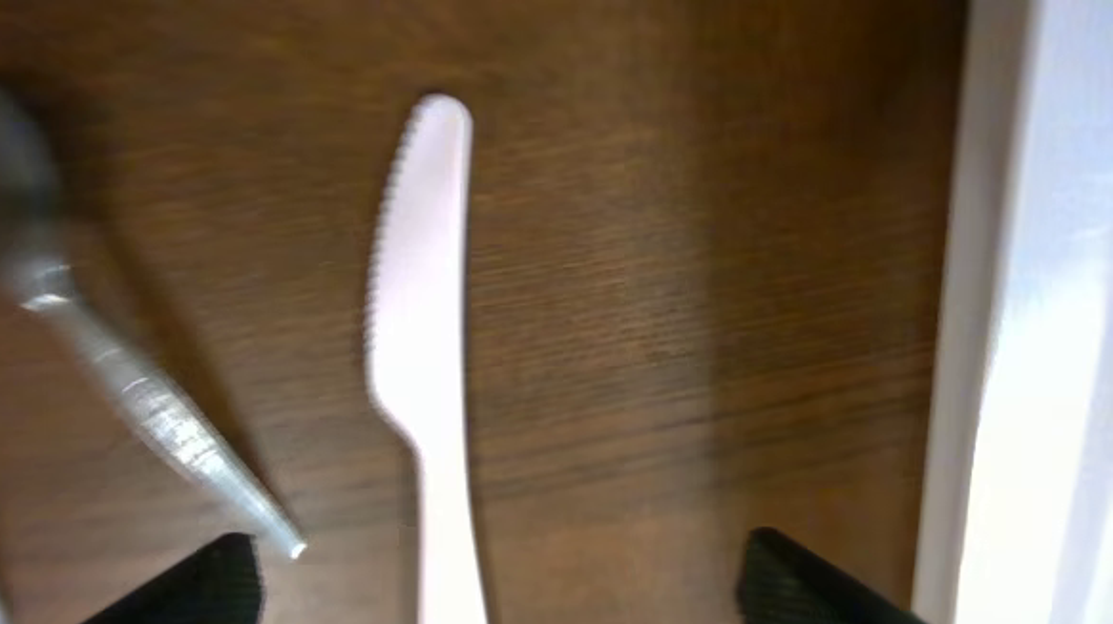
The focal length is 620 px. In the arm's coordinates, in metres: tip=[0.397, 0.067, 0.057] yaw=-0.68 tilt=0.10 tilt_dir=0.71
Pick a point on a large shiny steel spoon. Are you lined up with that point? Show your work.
Large shiny steel spoon: at (12, 180)
Spot straight below the gripper: (494, 389)
Error right in the picture ~ -0.105 m
Error up in the picture ~ 0.052 m
Picture right, in the arm's axes = (cos(yaw), sin(yaw)) = (cos(-0.68), sin(-0.68)) = (0.778, -0.629)
Picture up, in the arm's axes = (-sin(yaw), cos(yaw)) = (0.629, 0.778)
Move = error right * picture right + error up * picture up = -0.105 * (0.778, -0.629) + 0.052 * (0.629, 0.778) = (-0.049, 0.107) m
Goal = tip + move = (0.397, 0.067) + (-0.049, 0.107) = (0.348, 0.174) m
Distance to move = sqrt((-0.049)**2 + 0.107**2) = 0.118 m
Lined up (within 0.02 m)? 0.118 >= 0.02, so no
